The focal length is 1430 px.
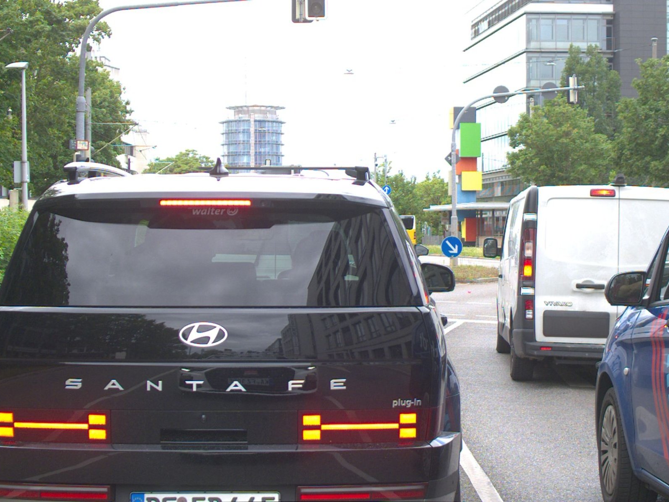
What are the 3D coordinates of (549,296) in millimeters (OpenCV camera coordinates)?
(2009, 426, 13422)

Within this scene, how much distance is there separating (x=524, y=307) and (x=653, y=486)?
25.1 ft

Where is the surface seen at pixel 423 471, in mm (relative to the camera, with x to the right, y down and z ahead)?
(309, 757, 4959)

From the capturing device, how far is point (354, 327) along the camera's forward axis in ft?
16.4

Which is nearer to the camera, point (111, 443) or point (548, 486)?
point (111, 443)

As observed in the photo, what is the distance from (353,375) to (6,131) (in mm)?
45420

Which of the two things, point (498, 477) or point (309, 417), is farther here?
point (498, 477)

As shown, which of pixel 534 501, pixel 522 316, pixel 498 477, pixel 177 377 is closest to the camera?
pixel 177 377

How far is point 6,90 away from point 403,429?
4705cm

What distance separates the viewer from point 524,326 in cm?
1462

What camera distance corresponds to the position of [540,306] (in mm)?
13376

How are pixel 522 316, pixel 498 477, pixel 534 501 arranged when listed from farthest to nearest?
1. pixel 522 316
2. pixel 498 477
3. pixel 534 501

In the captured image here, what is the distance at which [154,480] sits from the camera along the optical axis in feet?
16.2

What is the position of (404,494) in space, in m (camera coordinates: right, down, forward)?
(0.24, 0.82, 4.88)

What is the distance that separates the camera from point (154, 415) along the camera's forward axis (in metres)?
4.87

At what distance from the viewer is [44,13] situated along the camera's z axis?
49730mm

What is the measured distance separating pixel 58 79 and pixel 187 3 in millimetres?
35207

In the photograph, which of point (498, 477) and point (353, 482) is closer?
point (353, 482)

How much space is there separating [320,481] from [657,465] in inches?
104

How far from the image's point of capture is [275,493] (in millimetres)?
4868

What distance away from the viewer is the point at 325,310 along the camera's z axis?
5.03 meters

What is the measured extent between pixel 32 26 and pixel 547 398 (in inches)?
1440

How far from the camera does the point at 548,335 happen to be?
13.4 meters
